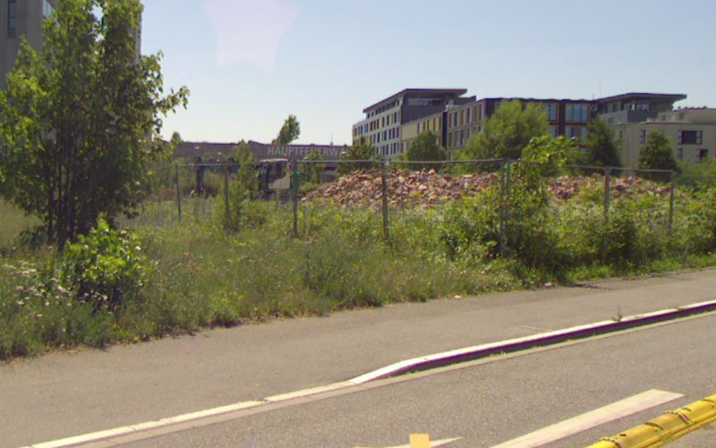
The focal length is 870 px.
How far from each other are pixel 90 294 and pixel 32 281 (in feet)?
2.01

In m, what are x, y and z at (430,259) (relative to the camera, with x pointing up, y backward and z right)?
(-0.55, -14.53, 1.09)

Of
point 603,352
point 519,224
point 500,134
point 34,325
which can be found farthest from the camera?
point 500,134

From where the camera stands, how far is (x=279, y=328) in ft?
30.0

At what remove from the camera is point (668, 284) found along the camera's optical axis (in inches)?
619

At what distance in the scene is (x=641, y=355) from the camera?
9036 mm

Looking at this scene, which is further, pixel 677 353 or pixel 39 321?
pixel 677 353

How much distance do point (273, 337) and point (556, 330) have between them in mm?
3195

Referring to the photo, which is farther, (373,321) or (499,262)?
(499,262)

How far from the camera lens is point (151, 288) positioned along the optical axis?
887 centimetres

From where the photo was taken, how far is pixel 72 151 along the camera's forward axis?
1682 cm

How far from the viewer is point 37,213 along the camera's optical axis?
15656mm

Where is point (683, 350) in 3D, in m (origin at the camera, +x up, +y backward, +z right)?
(-1.19, -9.47, 3.11)

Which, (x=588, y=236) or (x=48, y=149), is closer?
(x=48, y=149)

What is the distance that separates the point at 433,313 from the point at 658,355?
8.41 feet

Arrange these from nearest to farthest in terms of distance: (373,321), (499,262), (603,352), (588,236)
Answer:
(603,352), (373,321), (499,262), (588,236)

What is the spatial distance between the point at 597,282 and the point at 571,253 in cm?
166

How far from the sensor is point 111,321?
26.5 ft

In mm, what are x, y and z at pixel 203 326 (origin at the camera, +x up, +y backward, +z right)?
(-1023, -8948, -1606)

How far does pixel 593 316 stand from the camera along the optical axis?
1115cm

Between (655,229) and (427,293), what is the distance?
9287 millimetres

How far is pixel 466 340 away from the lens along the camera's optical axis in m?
9.02

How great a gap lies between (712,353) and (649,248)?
10.5 m
